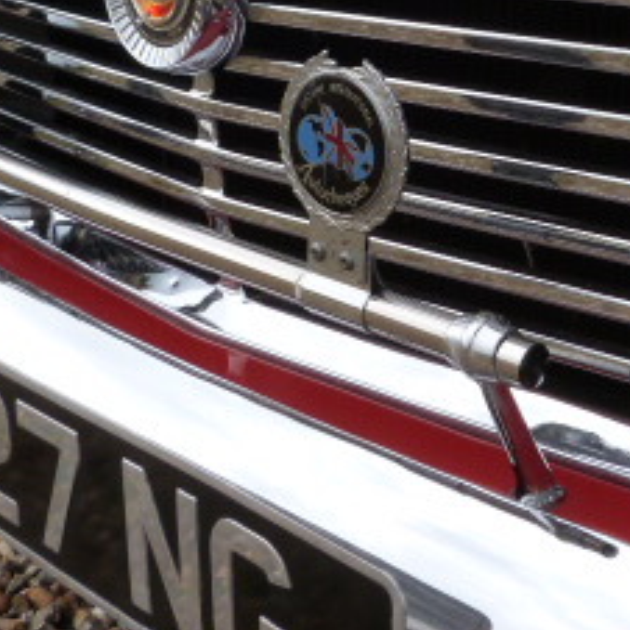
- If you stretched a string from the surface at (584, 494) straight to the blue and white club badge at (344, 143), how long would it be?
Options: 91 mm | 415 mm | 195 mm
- 195 mm
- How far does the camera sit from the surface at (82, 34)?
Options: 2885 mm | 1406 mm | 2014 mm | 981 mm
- 981 mm
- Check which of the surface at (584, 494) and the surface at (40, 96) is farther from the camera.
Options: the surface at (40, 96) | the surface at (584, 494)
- the surface at (40, 96)
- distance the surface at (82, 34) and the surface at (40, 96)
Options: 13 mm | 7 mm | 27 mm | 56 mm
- 56 mm
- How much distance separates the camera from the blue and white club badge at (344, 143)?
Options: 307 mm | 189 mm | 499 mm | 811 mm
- 811 mm
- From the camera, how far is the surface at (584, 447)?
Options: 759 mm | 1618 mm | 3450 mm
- 759 mm
